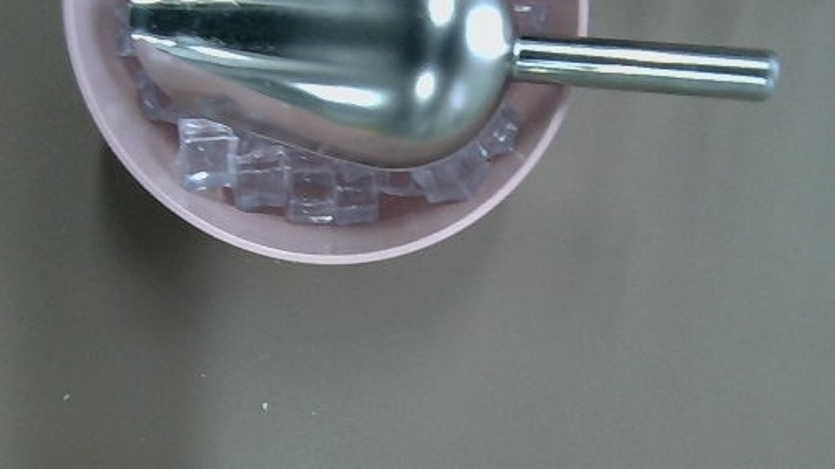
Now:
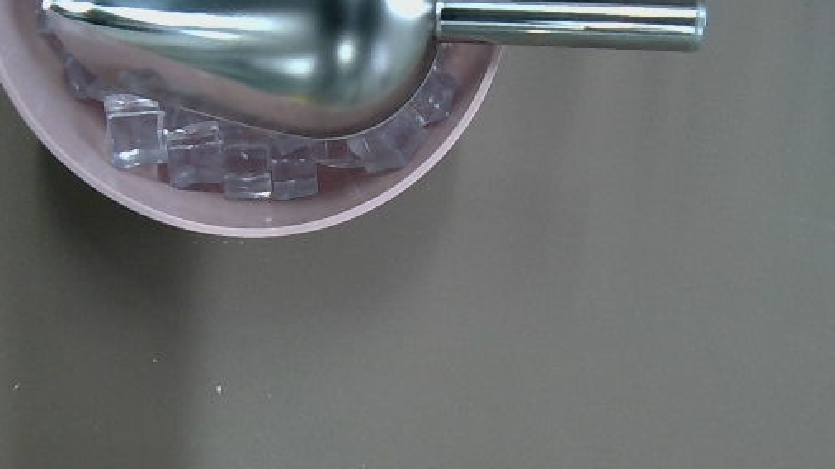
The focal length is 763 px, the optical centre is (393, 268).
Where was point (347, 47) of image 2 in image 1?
[425, 84]
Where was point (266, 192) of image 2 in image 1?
[328, 217]
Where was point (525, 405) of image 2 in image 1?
[564, 434]
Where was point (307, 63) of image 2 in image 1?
[384, 98]
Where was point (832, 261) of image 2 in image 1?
out of view
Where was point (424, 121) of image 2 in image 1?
[487, 153]
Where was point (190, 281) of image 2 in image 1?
[242, 299]
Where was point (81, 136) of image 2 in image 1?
[154, 156]
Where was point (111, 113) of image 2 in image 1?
[187, 137]
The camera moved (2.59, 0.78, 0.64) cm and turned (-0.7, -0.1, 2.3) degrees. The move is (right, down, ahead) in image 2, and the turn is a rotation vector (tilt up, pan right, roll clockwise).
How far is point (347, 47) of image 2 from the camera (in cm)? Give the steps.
Same point in image 1: (425, 84)
Lens distortion: small
Corrected for the turn = (425, 84) rotated by (0.7, 0.1, -2.3) degrees = (419, 73)
Shift in x = 419 - 347 = 72 px
Pixels from centre = 419 - 393 = 26 px
Depth = (focal length × move right - pixels from centre × move ahead) / shift = (763 × 2.59 - 26 × 0.64) / 72 = (1976.17 - 16.64) / 72 = 1959.53 / 72 = 27.2 cm
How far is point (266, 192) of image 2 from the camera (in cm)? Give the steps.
Same point in image 1: (328, 217)
Lens distortion: small
Corrected for the turn = (328, 217) rotated by (0.7, 0.1, -2.3) degrees = (327, 210)
Shift in x = 327 - 266 = 61 px
Pixels from centre = 327 - 393 = -66 px
Depth = (focal length × move right - pixels from centre × move ahead) / shift = (763 × 2.59 - (-66) × 0.64) / 61 = (1976.17 - (-42.24)) / 61 = 2018.41 / 61 = 33.1 cm
